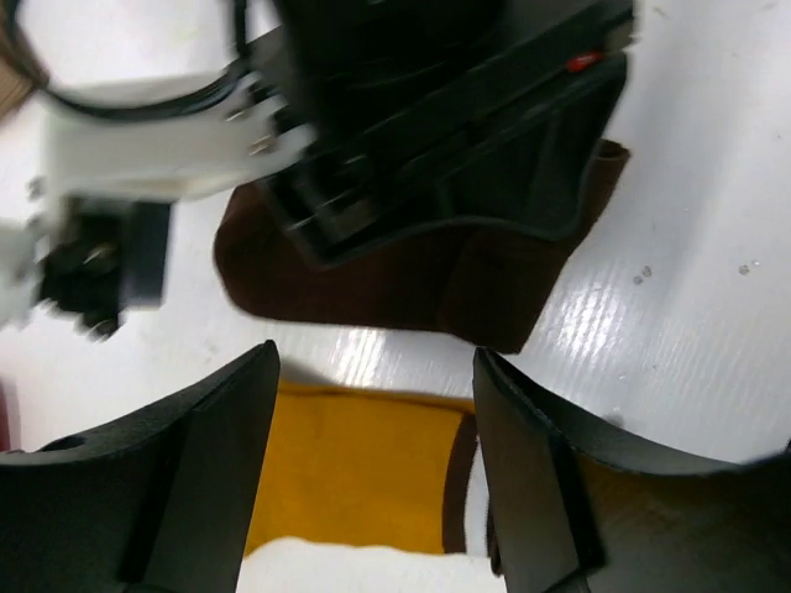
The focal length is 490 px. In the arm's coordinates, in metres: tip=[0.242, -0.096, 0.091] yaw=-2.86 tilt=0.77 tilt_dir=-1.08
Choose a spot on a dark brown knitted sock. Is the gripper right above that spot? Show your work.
Dark brown knitted sock: at (476, 284)
Going straight down, the gripper lands at: (415, 316)
Error right in the image ~ 0.028 m
Error up in the image ~ 0.018 m
Image right, in the arm's axes = (cos(yaw), sin(yaw)) = (cos(-2.86), sin(-2.86)) = (-0.961, -0.278)
Image up, in the arm's axes = (-sin(yaw), cos(yaw)) = (0.278, -0.961)
Move = error right * image right + error up * image up = 0.028 * (-0.961, -0.278) + 0.018 * (0.278, -0.961) = (-0.022, -0.025) m
New position = tip + move = (0.242, -0.096) + (-0.022, -0.025) = (0.220, -0.121) m
Distance to move = sqrt((-0.022)**2 + (-0.025)**2) = 0.033 m
Lined up (within 0.02 m)? 0.033 >= 0.02, so no
